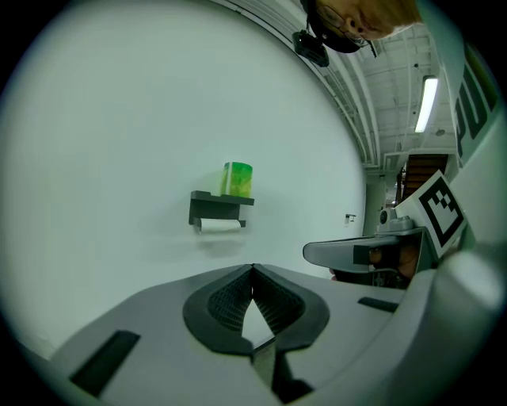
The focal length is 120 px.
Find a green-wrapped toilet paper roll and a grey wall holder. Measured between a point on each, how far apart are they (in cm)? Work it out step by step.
Green-wrapped toilet paper roll: pixel (236, 177), depth ≈ 32.0 cm
Grey wall holder: pixel (204, 204), depth ≈ 35.7 cm
Offset across the image ≈ 13.0 cm
Depth offset = 35.7 - 32.0 = 3.7 cm
Total distance = √(offset across the image² + depth offset²) = √(13.0² + 3.7²) = 13.5 cm
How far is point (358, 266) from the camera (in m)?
0.08
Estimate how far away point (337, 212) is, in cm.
109.0
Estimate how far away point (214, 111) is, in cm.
34.6
